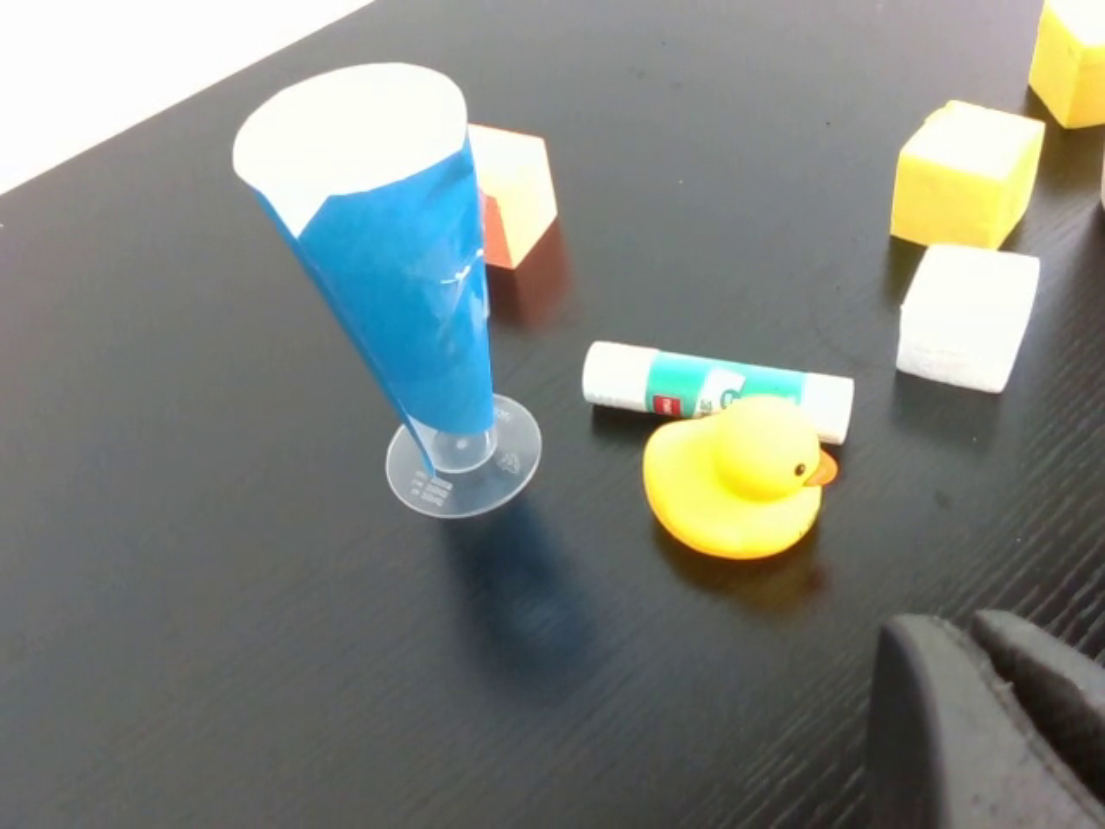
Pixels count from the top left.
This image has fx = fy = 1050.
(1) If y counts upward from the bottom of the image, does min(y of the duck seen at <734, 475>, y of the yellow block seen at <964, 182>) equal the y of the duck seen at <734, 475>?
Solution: yes
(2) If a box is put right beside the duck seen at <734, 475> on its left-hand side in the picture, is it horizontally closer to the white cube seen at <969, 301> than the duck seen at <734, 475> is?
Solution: no
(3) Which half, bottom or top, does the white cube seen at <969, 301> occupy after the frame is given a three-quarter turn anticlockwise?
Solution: bottom
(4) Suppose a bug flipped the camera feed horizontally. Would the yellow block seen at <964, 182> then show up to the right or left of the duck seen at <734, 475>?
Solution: left
